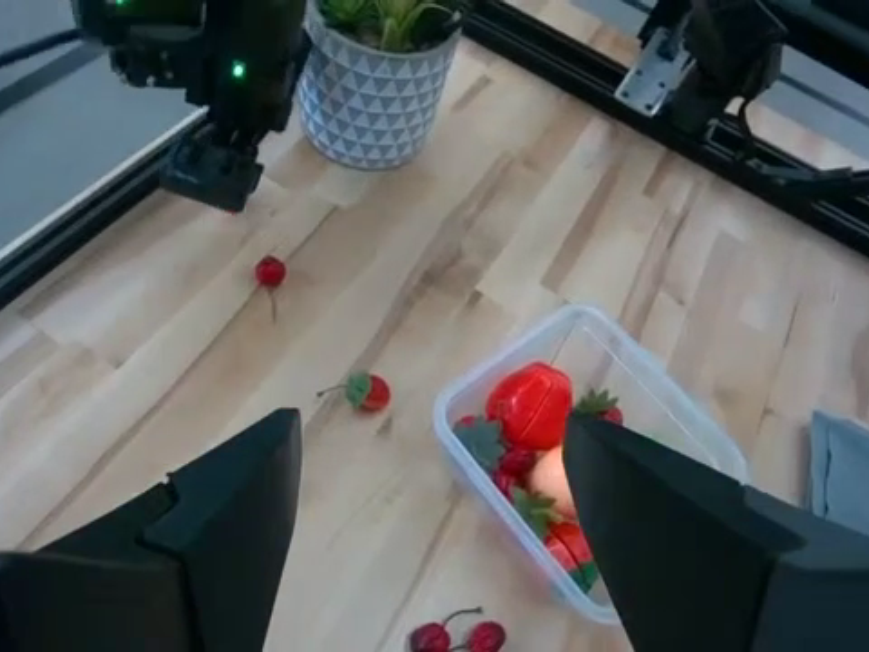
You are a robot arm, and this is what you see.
* **gripper tip distance to the berry near column 366, row 388:** 0.32 m
